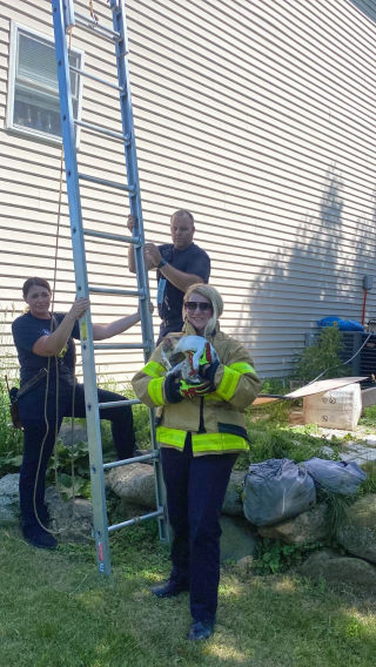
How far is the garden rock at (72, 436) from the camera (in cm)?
534.0
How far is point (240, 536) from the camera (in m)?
4.117
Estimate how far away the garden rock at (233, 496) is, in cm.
421.1
